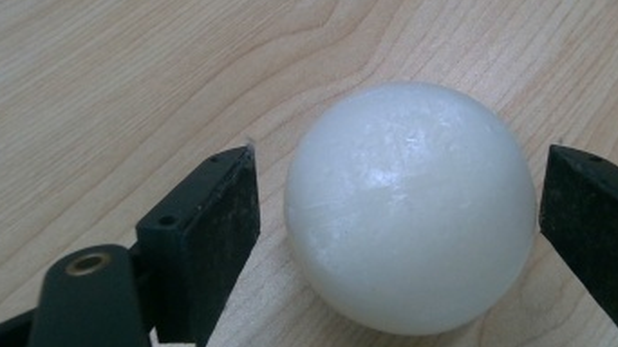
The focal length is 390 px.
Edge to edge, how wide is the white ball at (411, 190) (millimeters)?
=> 62
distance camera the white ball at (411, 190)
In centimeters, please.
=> 9.4
